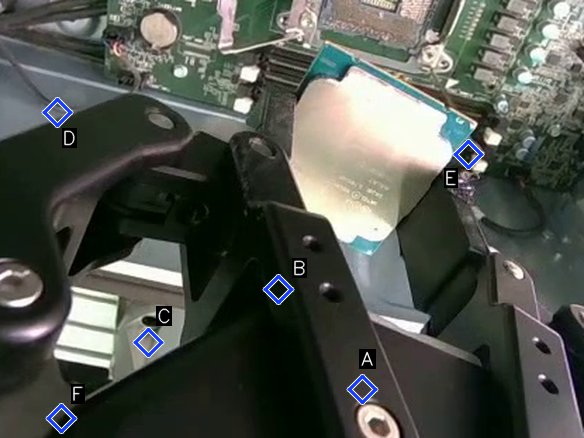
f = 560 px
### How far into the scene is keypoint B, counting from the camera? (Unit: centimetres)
7.9 cm.

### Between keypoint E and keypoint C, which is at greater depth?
Keypoint C.

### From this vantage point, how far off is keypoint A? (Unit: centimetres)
6.5 cm.

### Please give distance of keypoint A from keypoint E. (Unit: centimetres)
29.5 cm.

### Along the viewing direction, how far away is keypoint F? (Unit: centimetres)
6.4 cm.

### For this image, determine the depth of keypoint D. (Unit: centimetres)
29.9 cm.

